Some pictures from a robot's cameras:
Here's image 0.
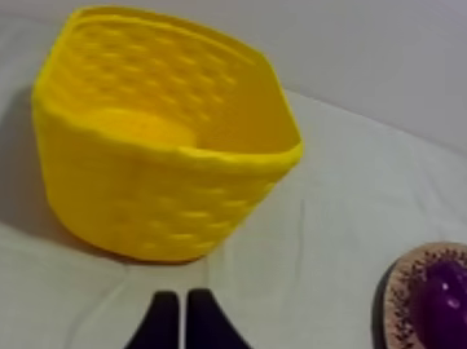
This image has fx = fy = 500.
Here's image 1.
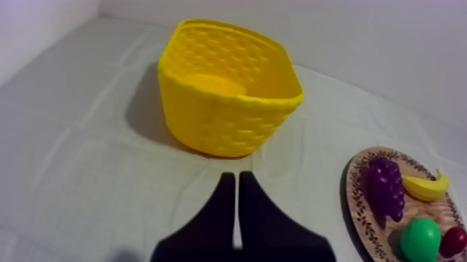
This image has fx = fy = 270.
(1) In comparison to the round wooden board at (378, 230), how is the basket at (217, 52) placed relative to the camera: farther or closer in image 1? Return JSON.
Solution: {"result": "farther"}
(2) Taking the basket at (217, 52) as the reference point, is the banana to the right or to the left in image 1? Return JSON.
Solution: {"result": "right"}
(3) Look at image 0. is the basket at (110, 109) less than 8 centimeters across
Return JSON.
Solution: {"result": false}
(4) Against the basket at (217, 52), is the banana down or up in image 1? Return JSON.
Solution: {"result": "down"}
